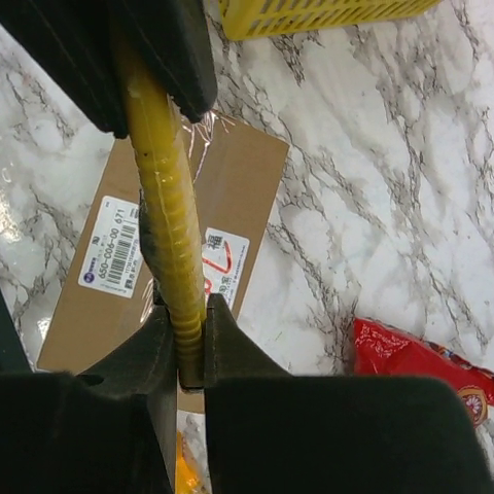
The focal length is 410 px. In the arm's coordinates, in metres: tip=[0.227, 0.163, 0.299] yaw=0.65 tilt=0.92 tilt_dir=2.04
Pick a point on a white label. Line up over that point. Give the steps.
White label: pixel (112, 259)
Going straight down, the gripper lands at: (153, 279)
Error right in the image: about -0.033 m
Error up in the image: about 0.016 m
Image right, in the arm's axes = (cos(yaw), sin(yaw)) = (cos(0.65), sin(0.65)) = (0.796, 0.605)
Image up, in the arm's axes = (-sin(yaw), cos(yaw)) = (-0.605, 0.796)
Move = error right * image right + error up * image up = -0.033 * (0.796, 0.605) + 0.016 * (-0.605, 0.796) = (-0.036, -0.007) m
Target = tip + move = (0.227, 0.163) + (-0.036, -0.007) = (0.191, 0.156) m
Length of the move = sqrt((-0.036)^2 + (-0.007)^2) = 0.037 m
Lined up before the move (within 0.02 m)? 0.037 >= 0.02, so no
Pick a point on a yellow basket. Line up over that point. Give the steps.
Yellow basket: pixel (247, 20)
Going straight down, the gripper lands at: (153, 279)
Error right in the image: about 0.093 m
Error up in the image: about 0.247 m
Image right, in the arm's axes = (cos(yaw), sin(yaw)) = (cos(0.65), sin(0.65)) = (0.796, 0.605)
Image up, in the arm's axes = (-sin(yaw), cos(yaw)) = (-0.605, 0.796)
Move = error right * image right + error up * image up = 0.093 * (0.796, 0.605) + 0.247 * (-0.605, 0.796) = (-0.075, 0.253) m
Target = tip + move = (0.227, 0.163) + (-0.075, 0.253) = (0.152, 0.416) m
Length of the move = sqrt((-0.075)^2 + 0.253^2) = 0.264 m
Lined up before the move (within 0.02 m)? 0.264 >= 0.02, so no
